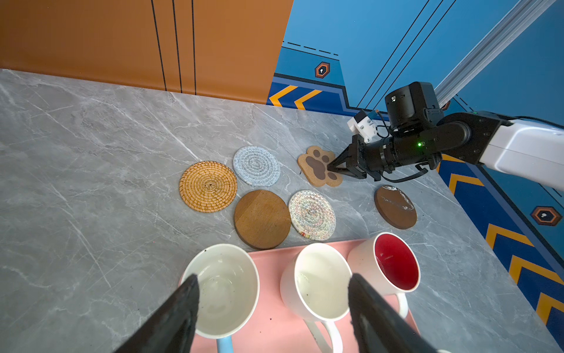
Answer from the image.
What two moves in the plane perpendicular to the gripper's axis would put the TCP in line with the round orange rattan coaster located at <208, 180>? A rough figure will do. Left: 13 cm and down: 10 cm.
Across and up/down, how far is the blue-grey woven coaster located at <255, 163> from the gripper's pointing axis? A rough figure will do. Left: 4 cm and down: 9 cm.
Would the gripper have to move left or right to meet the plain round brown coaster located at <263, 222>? Left.
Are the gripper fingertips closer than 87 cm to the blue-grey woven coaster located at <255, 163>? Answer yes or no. Yes.
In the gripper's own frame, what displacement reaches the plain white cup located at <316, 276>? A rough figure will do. Right: 7 cm, down: 19 cm and forward: 15 cm.
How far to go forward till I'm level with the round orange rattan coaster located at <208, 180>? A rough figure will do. Approximately 28 cm.
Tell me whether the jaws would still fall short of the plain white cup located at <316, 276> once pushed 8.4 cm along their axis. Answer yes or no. Yes.
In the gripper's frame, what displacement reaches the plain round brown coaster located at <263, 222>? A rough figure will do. Left: 2 cm, down: 15 cm and forward: 23 cm.
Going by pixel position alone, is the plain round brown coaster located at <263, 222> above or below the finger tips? Above.
